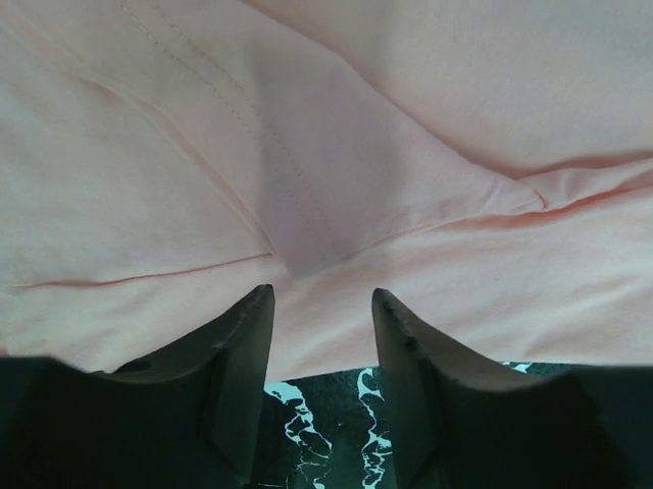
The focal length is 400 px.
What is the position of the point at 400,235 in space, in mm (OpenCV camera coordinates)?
(28, -5, 154)

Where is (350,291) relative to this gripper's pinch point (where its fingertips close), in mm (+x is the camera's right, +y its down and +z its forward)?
(11, -1, 21)

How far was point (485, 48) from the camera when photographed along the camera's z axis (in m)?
0.125

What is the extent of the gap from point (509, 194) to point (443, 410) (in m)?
0.097

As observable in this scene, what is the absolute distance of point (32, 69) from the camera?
12.4cm

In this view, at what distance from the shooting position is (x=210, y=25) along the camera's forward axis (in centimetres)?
11.7

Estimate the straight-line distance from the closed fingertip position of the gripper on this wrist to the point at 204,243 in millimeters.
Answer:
53

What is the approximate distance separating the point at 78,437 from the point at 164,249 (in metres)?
0.131

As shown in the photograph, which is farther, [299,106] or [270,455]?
[270,455]

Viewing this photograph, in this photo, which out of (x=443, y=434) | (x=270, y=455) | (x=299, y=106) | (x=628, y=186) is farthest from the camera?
(x=270, y=455)

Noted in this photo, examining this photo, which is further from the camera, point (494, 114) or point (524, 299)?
point (524, 299)

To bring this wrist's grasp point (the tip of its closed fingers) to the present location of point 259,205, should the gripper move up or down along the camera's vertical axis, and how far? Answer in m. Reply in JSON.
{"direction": "up", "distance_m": 0.035}

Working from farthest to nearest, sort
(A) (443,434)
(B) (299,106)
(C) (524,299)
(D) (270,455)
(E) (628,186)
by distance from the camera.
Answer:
(D) (270,455) > (C) (524,299) > (E) (628,186) > (B) (299,106) > (A) (443,434)

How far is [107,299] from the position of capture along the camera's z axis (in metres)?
0.168

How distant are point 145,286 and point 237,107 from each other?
0.088 m

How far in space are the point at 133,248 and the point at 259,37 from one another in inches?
3.78

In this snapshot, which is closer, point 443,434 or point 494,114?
point 443,434

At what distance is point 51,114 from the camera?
13.3cm

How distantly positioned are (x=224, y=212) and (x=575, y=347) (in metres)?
0.175

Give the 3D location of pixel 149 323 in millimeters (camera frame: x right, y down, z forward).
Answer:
(-78, 33, 173)

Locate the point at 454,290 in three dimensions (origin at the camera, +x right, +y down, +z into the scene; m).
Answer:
(0.055, 0.018, 0.172)

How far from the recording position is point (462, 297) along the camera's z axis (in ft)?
0.569

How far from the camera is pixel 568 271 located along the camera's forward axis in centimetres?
16.9

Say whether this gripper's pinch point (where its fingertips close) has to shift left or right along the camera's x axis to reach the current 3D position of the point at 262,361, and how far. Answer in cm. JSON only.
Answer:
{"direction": "left", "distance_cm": 1.8}

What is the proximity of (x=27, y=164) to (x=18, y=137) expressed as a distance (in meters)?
0.010

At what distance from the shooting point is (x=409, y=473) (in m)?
0.086

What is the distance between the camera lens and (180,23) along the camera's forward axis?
0.377 ft
